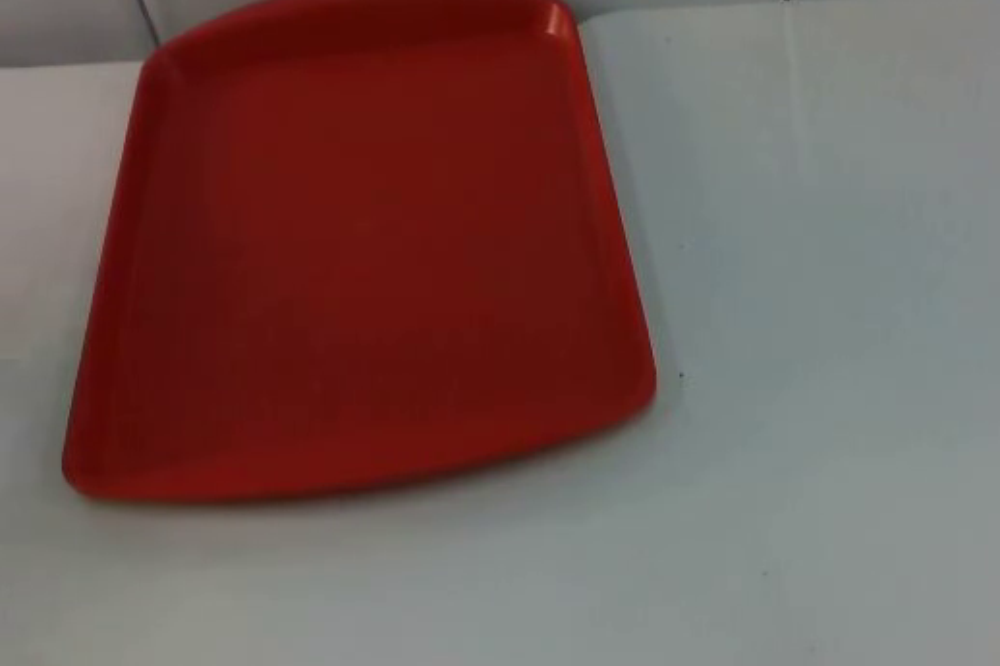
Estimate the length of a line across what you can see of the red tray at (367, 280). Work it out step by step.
True size ≈ 25.6 cm
Opposite edges: (98, 277), (612, 191)
Size in the image = √((612 - 98)² + (277 - 191)²) = 521 px
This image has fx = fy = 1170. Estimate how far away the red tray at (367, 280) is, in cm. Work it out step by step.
Distance = focal length × true size / size in the image = 1170 × 25.6 / 521 = 57.5 cm
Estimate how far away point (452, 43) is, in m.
0.708
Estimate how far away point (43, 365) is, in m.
0.560
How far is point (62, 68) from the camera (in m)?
0.726
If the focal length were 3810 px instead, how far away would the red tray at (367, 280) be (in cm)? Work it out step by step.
Distance = focal length × true size / size in the image = 3810 × 25.6 / 521 = 187.2 cm
